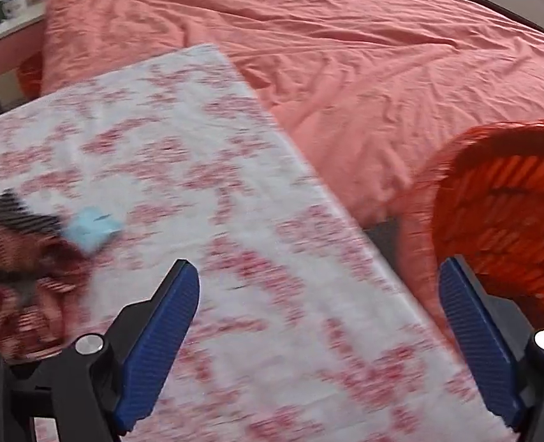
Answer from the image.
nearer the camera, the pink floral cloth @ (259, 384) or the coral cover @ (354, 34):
pink floral cloth
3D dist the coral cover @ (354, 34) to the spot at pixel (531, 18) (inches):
74.4
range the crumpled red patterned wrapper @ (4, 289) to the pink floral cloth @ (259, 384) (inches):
5.7
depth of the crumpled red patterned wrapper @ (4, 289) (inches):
7.1
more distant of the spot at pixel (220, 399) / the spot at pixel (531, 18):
spot at pixel (531, 18)
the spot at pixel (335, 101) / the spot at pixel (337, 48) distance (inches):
10.0
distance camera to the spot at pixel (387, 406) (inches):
6.7
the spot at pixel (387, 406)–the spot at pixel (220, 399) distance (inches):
3.2
